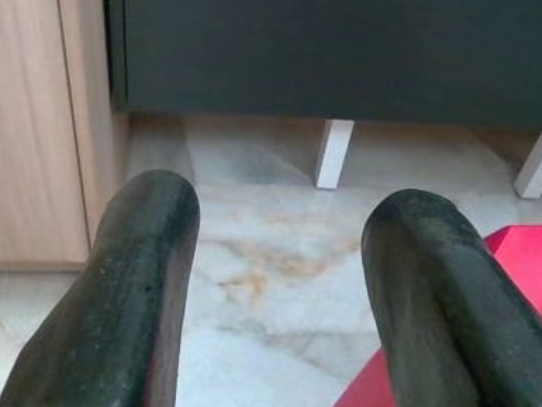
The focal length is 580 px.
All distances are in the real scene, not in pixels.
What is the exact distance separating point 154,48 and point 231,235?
34.7cm

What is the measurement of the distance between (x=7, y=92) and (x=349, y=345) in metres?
0.557

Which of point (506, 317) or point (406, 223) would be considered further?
point (406, 223)

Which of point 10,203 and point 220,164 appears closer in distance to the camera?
point 10,203

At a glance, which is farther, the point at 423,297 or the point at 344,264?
the point at 344,264

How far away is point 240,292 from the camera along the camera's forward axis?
2.845 ft

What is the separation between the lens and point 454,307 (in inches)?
2.79

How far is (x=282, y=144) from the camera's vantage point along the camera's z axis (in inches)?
45.15

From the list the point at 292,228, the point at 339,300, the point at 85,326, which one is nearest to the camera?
the point at 85,326

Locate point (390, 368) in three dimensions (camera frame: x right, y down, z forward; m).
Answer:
(0.019, 0.027, 0.095)

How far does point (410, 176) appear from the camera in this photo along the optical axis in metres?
1.132

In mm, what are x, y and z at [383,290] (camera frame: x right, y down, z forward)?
(19, 15, 98)

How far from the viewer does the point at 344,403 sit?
529 millimetres

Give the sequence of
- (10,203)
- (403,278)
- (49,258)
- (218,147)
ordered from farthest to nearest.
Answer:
(218,147) → (49,258) → (10,203) → (403,278)

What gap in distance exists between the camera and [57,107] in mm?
576

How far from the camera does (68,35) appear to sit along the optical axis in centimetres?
52.5

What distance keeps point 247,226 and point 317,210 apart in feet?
0.447

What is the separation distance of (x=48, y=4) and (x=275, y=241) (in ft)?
1.814

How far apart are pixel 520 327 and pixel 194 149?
41.48 inches

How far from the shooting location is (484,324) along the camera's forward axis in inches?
2.63

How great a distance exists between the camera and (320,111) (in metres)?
0.825

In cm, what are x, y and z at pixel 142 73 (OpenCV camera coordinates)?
(-17.1, -17.3, 74.7)

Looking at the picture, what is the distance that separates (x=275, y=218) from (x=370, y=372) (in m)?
0.522
